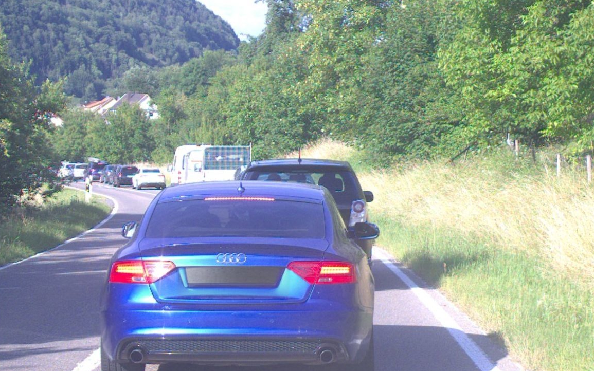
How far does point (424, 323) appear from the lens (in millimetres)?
17079

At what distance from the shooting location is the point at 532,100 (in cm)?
4566

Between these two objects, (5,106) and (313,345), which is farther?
(5,106)

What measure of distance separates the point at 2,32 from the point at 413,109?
88.5 ft

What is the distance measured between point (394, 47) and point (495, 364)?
54.1m

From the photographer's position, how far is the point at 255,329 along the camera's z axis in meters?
10.8

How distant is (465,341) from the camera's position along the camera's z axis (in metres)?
15.2

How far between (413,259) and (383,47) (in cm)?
4309

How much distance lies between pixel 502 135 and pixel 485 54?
40.9 feet

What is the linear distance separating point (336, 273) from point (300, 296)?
0.27 metres

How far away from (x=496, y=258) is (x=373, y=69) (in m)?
46.3

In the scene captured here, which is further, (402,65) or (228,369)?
(402,65)

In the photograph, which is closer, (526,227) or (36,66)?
(526,227)

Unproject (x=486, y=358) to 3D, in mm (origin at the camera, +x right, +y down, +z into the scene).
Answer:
(1495, 1359, 13870)

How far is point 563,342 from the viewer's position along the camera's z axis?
13.9 m

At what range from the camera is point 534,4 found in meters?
43.1

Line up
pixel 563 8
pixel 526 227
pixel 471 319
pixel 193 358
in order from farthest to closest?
pixel 563 8 > pixel 526 227 > pixel 471 319 > pixel 193 358

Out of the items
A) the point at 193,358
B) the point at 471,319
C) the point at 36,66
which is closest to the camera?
the point at 193,358

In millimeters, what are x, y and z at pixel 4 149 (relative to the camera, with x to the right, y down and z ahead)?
(-5950, -722, 35831)

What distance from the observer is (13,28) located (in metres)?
47.7

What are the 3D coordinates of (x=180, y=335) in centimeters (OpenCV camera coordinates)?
(-71, 91, 1081)

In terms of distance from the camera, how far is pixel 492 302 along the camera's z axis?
60.4 feet

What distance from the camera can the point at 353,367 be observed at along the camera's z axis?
37.3ft
